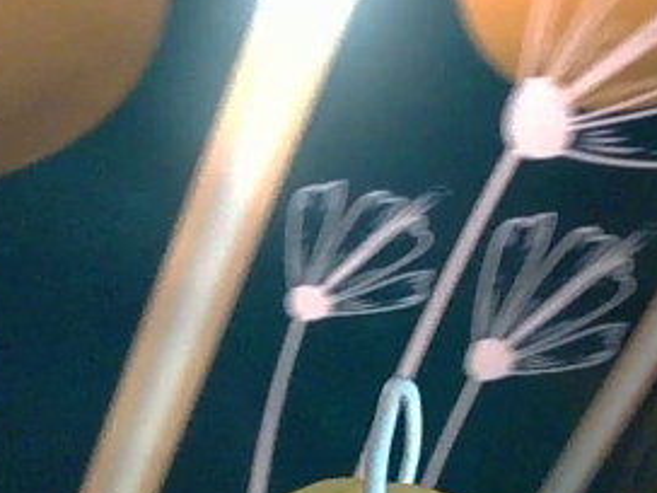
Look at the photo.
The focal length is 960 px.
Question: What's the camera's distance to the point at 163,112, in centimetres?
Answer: It's about 42.9 centimetres away.

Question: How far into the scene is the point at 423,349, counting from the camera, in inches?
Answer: 23.0 inches from the camera.

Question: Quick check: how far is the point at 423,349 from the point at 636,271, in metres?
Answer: Somewhere around 0.156 metres.

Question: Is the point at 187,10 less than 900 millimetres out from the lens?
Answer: Yes

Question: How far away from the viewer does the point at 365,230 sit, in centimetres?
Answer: Close to 51.4 centimetres.

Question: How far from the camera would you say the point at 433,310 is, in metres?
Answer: Close to 0.568 metres.

